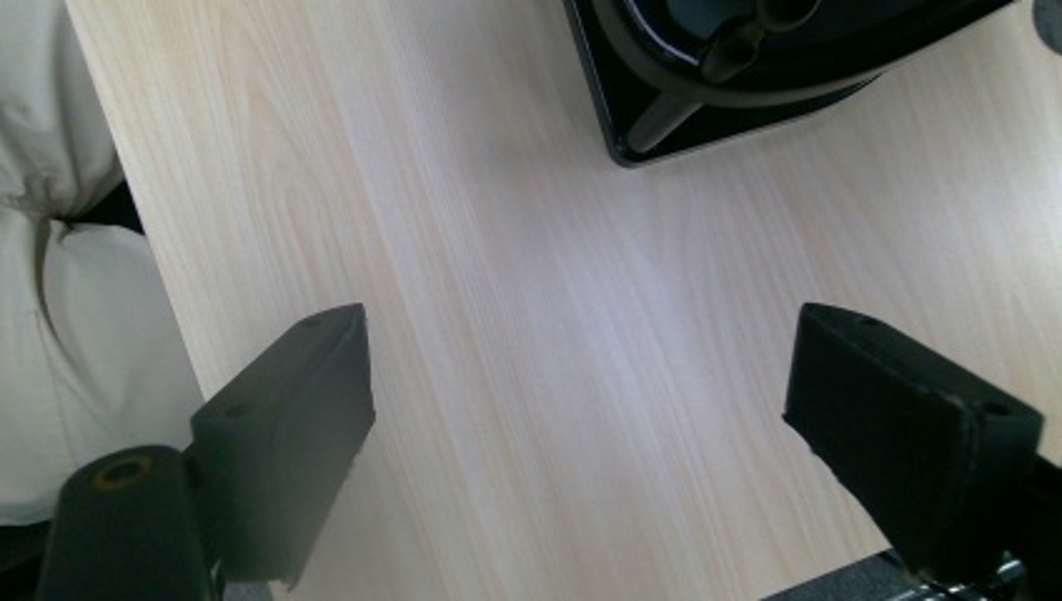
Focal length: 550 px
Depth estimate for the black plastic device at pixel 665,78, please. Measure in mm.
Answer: 188 mm
